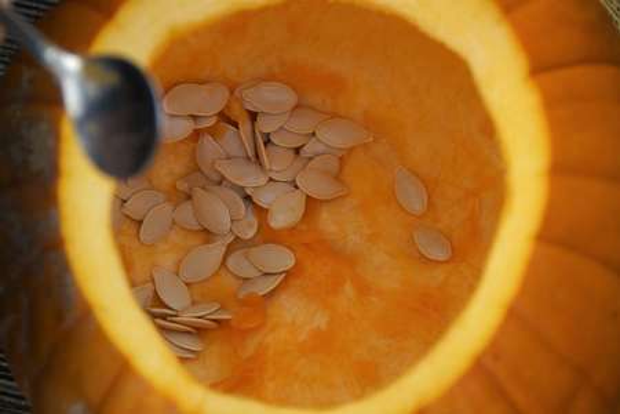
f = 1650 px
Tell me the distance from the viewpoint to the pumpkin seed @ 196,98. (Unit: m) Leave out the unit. 0.520
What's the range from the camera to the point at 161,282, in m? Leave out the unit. 0.511
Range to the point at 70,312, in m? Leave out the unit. 0.475
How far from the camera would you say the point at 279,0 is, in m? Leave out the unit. 0.506
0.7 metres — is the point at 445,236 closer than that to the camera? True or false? true
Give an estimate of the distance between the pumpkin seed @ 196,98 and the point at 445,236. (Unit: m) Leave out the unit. 0.090
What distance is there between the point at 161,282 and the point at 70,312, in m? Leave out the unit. 0.043
